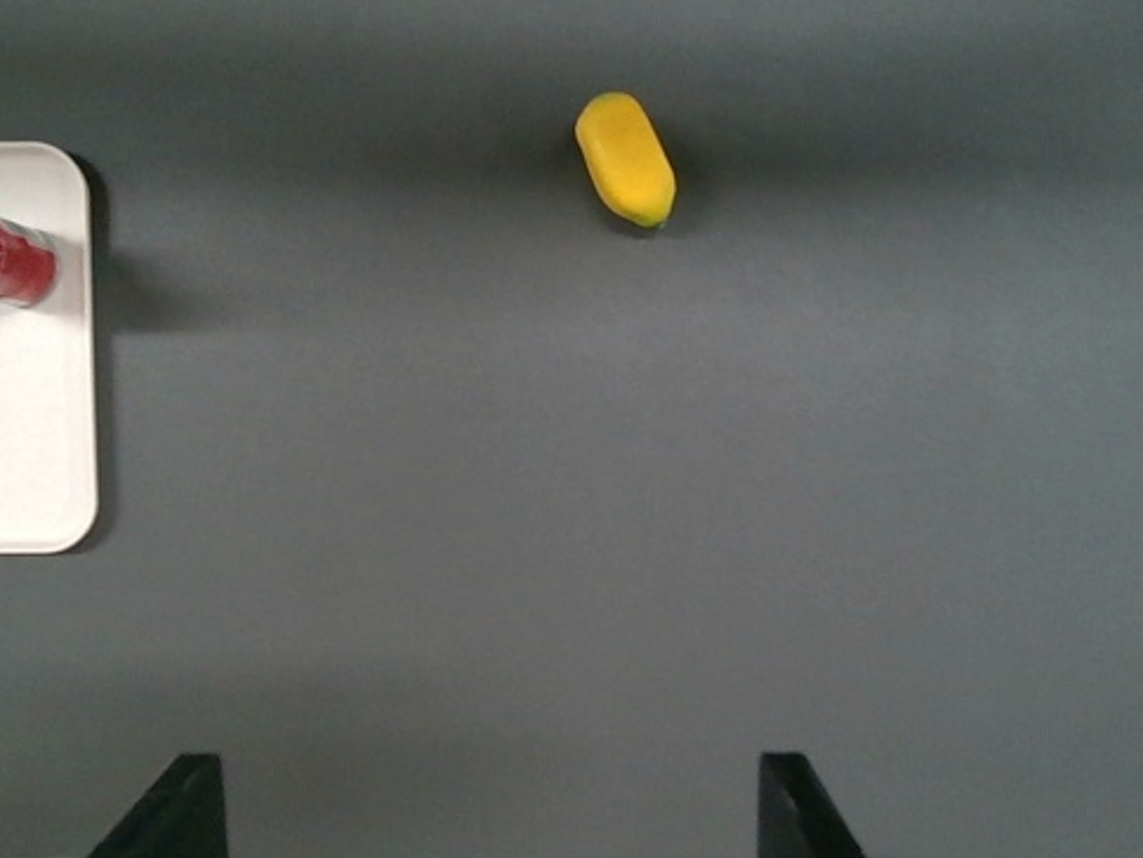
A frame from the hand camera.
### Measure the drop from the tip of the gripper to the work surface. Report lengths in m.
0.453

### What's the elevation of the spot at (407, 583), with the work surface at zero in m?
0.000

